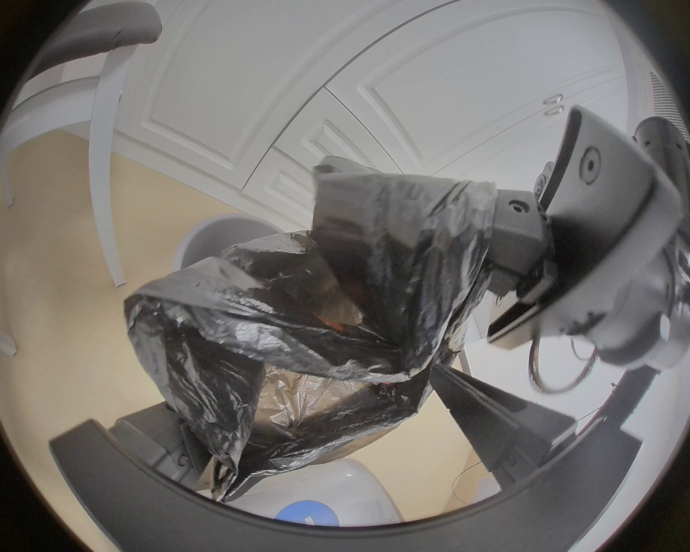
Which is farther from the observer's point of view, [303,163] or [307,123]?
[303,163]

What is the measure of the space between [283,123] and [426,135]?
1.214 ft

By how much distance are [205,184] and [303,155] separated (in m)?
0.313

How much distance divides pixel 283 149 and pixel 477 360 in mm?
2317

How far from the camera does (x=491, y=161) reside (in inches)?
18.02

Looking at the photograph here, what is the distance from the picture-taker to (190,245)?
196mm

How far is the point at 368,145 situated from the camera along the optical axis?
41.7 cm

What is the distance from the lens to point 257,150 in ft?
1.292

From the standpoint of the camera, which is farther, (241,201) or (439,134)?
(241,201)

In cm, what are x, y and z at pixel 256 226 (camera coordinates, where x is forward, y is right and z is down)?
(29.6, -15.1, -8.7)

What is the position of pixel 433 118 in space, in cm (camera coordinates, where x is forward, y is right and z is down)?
(35.9, 23.3, -40.9)

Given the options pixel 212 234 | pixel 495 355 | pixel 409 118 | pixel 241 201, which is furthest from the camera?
pixel 495 355

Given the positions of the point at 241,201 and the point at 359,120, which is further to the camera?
the point at 241,201

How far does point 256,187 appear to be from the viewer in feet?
1.602

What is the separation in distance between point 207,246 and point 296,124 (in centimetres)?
34.0

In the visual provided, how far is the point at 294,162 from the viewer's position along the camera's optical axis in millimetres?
440

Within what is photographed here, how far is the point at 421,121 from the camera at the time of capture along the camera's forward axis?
0.368 metres

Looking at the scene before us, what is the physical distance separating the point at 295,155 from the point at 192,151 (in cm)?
28.4

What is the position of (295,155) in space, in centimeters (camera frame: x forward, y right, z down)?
(42.1, -12.5, -31.3)

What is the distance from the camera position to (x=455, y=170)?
0.499m

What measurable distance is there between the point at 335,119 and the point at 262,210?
1.182 feet

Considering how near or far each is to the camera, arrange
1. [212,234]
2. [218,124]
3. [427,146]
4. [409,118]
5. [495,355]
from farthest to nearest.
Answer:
1. [495,355]
2. [427,146]
3. [409,118]
4. [218,124]
5. [212,234]

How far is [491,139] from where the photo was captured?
391 mm
